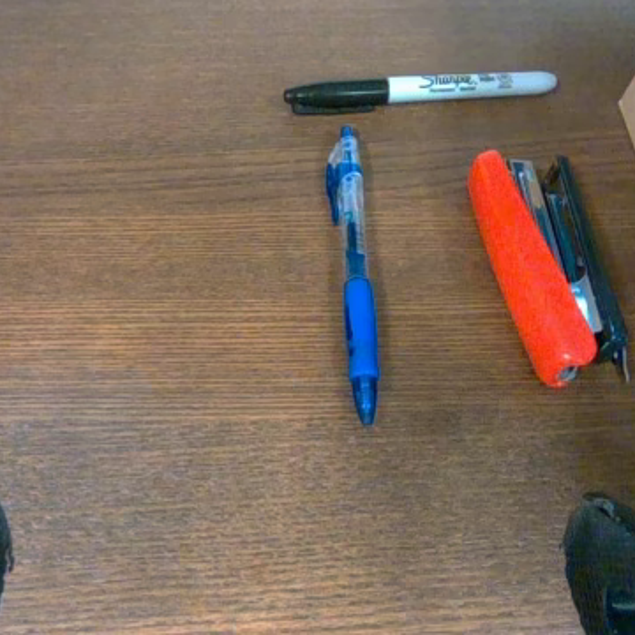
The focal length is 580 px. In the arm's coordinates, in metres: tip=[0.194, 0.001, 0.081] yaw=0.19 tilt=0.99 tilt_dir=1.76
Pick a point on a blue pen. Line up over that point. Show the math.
Blue pen: at (346, 173)
Where the gripper would land: (291, 584)
Error right in the picture: about 0.023 m
Error up in the picture: about 0.164 m
Picture right, in the arm's axes = (cos(yaw), sin(yaw)) = (cos(0.19), sin(0.19)) = (0.982, 0.189)
Picture up, in the arm's axes = (-sin(yaw), cos(yaw)) = (-0.189, 0.982)
Move = error right * picture right + error up * picture up = 0.023 * (0.982, 0.189) + 0.164 * (-0.189, 0.982) = (-0.008, 0.165) m
New position = tip + move = (0.194, 0.001) + (-0.008, 0.165) = (0.186, 0.166) m
Length of the move = sqrt((-0.008)^2 + 0.165^2) = 0.165 m
Already lined up (within 0.02 m)? 0.165 >= 0.02, so no
